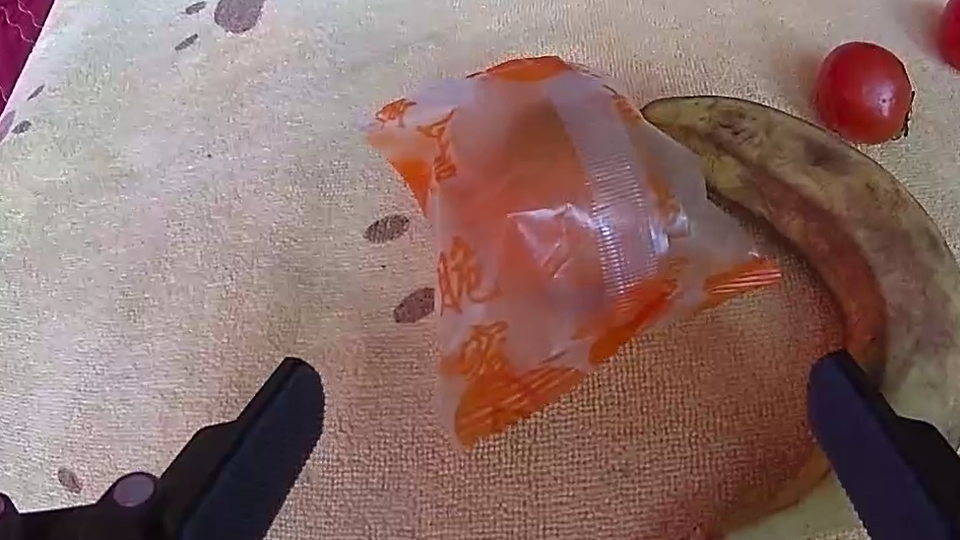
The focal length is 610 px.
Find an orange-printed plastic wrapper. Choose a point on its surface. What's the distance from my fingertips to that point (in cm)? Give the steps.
Where the fingertips would meet: pixel (563, 346), depth ≈ 13.1 cm
Orange-printed plastic wrapper: pixel (578, 233), depth ≈ 11.0 cm
Ahead = object depth − fingertip depth = 11.0 − 13.1 = -2.1 cm
Right of the fingertips ≈ 0.3 cm
Down from the fingertips ≈ -2.7 cm
Straight-line distance = √(ahead² + right² + down²) = √((-2.1)² + 0.3² + (-2.7)²) = 3.4 cm
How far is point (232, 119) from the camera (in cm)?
19.8
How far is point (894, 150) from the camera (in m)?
0.16
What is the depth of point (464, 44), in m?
0.21
